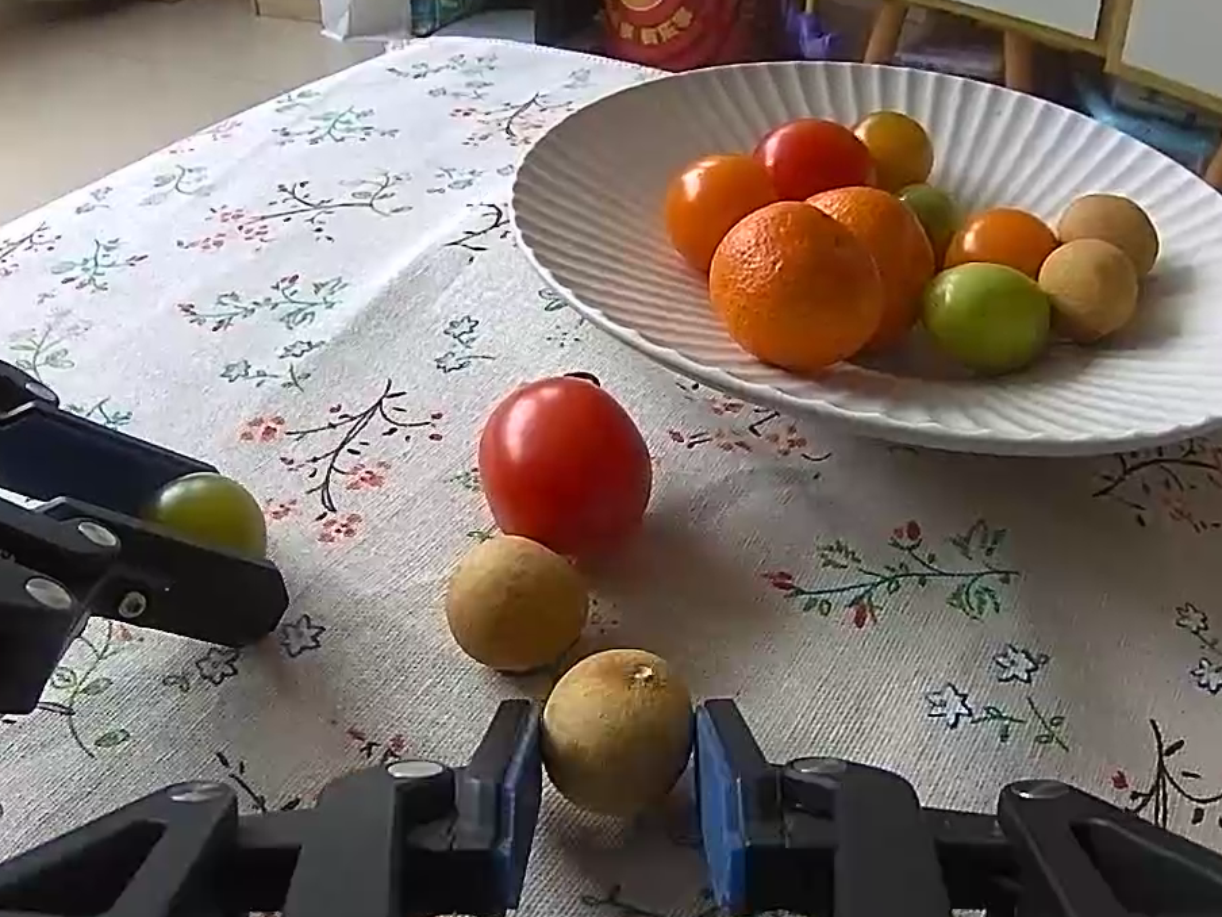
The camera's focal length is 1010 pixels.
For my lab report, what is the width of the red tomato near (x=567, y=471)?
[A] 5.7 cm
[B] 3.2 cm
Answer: B
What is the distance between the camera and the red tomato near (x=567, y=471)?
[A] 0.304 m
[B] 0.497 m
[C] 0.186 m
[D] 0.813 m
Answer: C
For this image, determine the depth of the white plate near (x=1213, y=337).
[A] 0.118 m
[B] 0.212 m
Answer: B
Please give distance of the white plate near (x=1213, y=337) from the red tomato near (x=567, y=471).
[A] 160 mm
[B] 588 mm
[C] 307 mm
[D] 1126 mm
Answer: A
